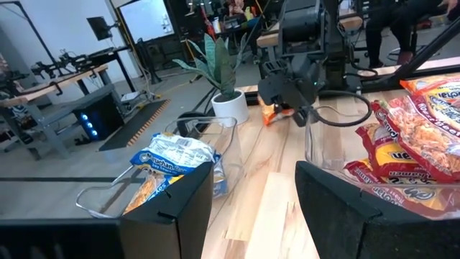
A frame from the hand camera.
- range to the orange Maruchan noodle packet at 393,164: 0.300 m.
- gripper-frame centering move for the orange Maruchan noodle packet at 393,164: Right: 0.200 m, down: 0.088 m.
